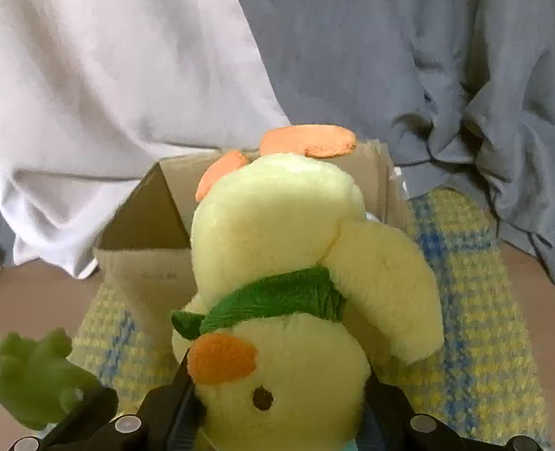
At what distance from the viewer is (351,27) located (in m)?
0.312

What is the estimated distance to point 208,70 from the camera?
15.95 inches

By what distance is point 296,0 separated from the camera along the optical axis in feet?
1.037

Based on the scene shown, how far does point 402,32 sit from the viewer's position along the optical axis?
1.008 feet

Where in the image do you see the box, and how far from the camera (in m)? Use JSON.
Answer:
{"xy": [141, 237], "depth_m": 0.323}

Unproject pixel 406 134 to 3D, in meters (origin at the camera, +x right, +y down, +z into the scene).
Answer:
(0.159, -0.116, 0.415)

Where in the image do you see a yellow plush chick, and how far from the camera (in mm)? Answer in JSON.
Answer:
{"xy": [292, 307], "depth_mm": 95}

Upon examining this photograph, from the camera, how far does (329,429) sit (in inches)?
3.20

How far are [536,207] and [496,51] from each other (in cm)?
19.7

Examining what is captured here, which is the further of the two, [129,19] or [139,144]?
[139,144]

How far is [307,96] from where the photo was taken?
421 millimetres

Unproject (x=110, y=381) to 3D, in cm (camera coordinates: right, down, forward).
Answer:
(-17.9, 16.2, 32.5)

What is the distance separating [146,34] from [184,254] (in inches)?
10.70

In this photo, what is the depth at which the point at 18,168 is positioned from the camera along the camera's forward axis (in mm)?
354

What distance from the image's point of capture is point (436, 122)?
381 mm

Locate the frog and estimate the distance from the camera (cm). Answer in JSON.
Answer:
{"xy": [37, 376], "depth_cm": 12.5}

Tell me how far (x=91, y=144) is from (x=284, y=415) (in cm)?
41.9

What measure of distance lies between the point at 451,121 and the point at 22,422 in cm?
48.4

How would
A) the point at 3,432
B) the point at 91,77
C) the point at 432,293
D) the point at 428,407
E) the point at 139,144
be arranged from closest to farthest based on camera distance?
the point at 432,293 < the point at 428,407 < the point at 3,432 < the point at 91,77 < the point at 139,144

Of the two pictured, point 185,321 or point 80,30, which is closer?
point 185,321
